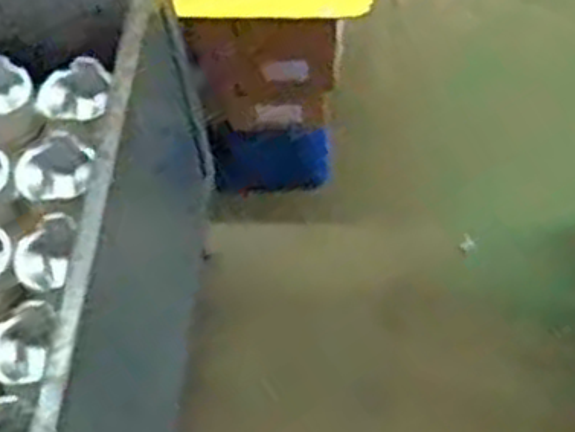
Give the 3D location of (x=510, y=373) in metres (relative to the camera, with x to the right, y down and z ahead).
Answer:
(0.378, 0.269, 1.727)

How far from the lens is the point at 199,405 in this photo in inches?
70.87

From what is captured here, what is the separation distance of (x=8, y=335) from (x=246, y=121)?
1.987 ft

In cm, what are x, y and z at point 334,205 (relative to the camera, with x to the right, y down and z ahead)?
(7.9, -1.8, 171.2)

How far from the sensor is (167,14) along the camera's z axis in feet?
4.293

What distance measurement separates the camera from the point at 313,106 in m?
1.638

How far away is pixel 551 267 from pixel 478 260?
0.411 feet

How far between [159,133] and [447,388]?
26.33 inches

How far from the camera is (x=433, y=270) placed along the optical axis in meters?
1.737

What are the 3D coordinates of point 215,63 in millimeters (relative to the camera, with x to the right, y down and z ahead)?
(-103, -226, 1567)

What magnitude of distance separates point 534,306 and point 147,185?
65.8 cm

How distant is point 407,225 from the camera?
1726 mm

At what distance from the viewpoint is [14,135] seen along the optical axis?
51.91 inches

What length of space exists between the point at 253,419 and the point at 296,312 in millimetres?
207

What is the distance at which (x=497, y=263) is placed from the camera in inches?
67.55

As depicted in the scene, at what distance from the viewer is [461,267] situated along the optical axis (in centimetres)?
173.5

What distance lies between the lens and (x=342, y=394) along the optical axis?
1.794 m

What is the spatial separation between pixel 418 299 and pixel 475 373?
0.162m
